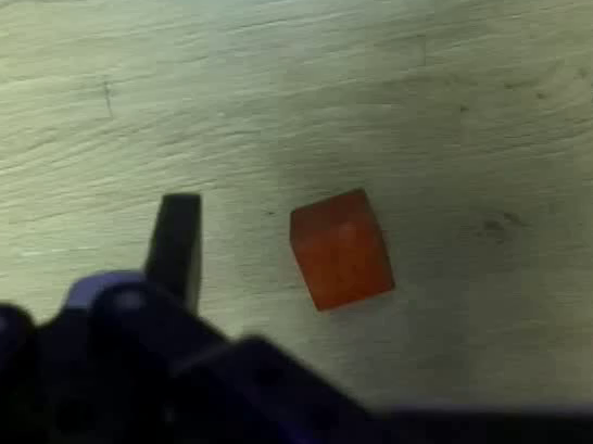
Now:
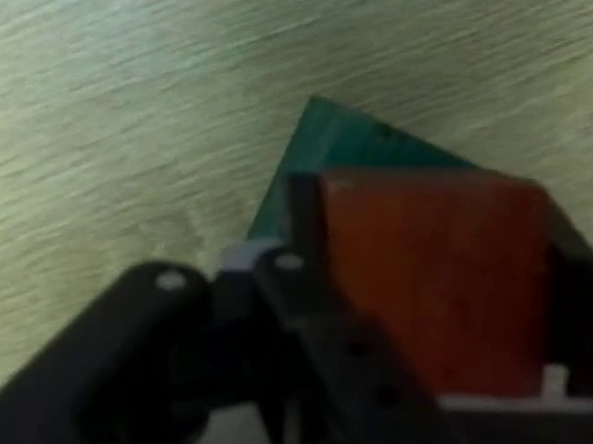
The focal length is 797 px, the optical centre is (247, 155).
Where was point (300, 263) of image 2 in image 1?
on the gripper
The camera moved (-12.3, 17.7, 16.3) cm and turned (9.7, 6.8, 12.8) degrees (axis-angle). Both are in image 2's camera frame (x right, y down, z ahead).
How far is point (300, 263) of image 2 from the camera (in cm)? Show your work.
Same point in image 1: it moves with the camera, so can't triangulate
Estimated depth ≈ 12.6 cm
